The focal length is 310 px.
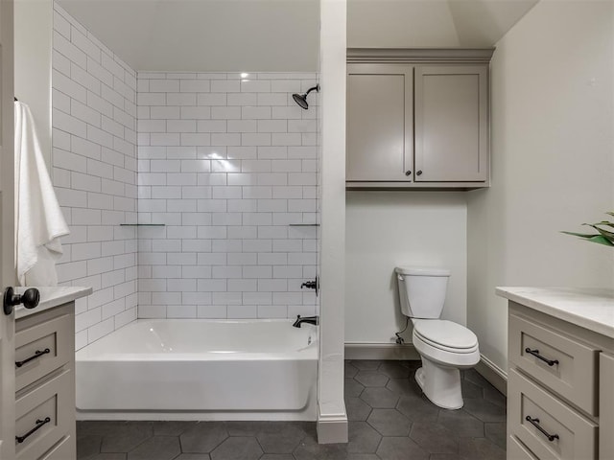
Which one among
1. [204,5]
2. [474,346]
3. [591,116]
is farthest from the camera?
[204,5]

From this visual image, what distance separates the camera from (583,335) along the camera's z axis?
2.63 ft

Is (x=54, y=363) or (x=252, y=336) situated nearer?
(x=54, y=363)

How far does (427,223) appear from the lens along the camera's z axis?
263 cm

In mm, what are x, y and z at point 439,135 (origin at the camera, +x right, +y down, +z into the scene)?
(961, -683, 2266)

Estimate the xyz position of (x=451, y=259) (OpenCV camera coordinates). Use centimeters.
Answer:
(121, 25, 263)

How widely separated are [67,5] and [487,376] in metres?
3.66

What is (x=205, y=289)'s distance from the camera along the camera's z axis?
101 inches

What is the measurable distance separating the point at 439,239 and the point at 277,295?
1436mm

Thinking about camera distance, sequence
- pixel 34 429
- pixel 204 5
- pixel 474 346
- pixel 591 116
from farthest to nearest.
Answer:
1. pixel 204 5
2. pixel 474 346
3. pixel 591 116
4. pixel 34 429

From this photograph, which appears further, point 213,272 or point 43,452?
point 213,272

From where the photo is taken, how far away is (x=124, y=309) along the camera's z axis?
2.39 meters

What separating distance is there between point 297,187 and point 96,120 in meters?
1.47

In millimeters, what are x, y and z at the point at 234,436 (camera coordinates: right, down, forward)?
(-387, 1104, 1673)

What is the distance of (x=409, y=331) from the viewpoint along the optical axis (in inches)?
104

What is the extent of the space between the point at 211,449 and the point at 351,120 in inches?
86.0

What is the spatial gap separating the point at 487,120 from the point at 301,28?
4.93 feet

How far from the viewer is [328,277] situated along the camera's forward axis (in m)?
1.61

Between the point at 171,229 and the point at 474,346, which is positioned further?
the point at 171,229

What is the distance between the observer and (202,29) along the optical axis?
7.52ft

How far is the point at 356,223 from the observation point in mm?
2639

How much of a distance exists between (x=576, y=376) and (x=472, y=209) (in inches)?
75.1

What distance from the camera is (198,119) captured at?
2.54 meters
